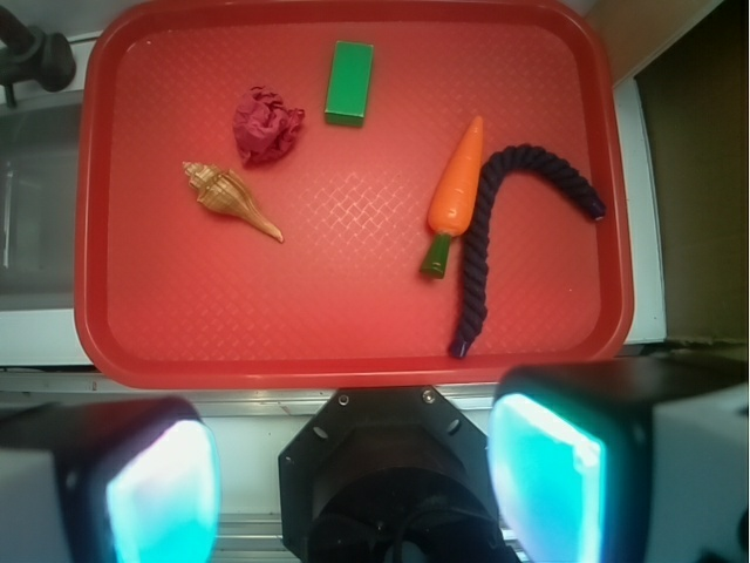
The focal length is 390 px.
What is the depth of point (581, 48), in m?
0.29
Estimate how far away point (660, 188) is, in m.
0.29
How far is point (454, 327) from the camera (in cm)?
28.1
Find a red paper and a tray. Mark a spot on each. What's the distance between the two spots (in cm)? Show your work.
Red paper: at (267, 124), depth ≈ 26.3 cm
Tray: at (294, 329), depth ≈ 27.9 cm
Gap in the image plane ≈ 14.3 cm
Depth gap = 27.9 − 26.3 = 1.6 cm
Total distance = √(gap in the image plane² + depth gap²) = √(14.3² + 1.6²) = 14.4 cm
